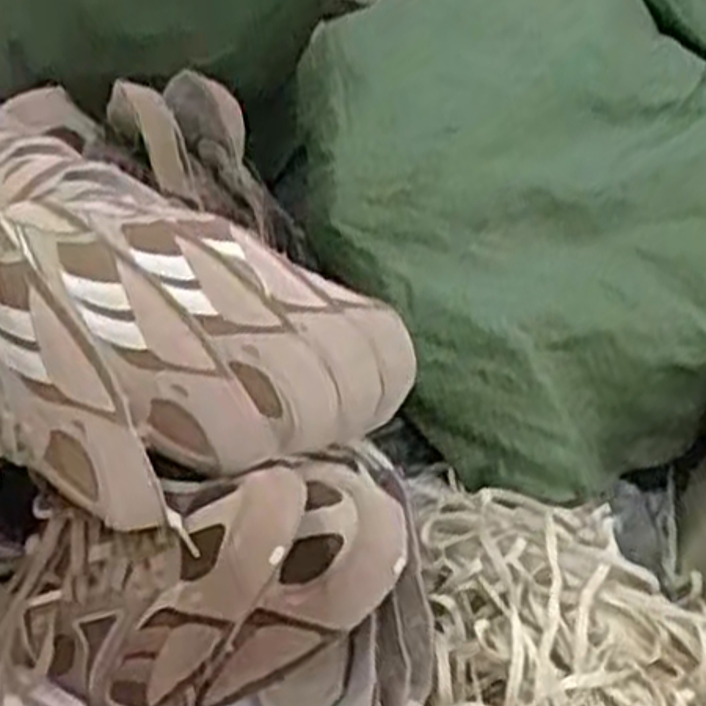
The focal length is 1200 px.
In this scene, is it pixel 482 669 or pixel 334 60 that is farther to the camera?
pixel 334 60

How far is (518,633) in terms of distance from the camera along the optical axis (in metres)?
0.815

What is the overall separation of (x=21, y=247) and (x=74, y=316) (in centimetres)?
4.9

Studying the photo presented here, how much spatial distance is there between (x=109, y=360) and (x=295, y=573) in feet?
0.545

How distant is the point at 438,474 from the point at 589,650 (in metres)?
0.248

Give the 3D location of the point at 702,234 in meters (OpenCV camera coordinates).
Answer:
(0.306, -0.104, 1.057)

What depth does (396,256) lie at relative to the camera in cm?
101.0

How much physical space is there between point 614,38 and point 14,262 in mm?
674

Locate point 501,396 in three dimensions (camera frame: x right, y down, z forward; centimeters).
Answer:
(12.2, 3.6, 98.7)

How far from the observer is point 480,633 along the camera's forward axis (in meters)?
0.824

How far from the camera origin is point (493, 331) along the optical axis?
3.260 ft

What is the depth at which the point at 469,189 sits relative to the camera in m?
1.032

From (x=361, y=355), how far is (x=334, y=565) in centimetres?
14.8

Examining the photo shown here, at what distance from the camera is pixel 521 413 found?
3.228 feet

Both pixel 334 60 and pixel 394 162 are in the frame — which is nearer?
pixel 394 162

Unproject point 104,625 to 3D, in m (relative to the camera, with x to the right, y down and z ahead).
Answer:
(-0.149, 0.163, 0.712)

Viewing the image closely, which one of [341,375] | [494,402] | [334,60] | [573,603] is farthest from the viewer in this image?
[334,60]

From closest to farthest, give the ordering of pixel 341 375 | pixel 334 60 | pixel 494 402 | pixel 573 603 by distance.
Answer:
pixel 341 375 < pixel 573 603 < pixel 494 402 < pixel 334 60

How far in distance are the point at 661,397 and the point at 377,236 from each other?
295 millimetres

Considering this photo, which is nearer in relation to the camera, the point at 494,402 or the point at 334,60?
the point at 494,402

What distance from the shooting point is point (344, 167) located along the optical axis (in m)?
1.026

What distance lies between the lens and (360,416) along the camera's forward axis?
78.9cm

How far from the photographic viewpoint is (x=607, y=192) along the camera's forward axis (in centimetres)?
105.0
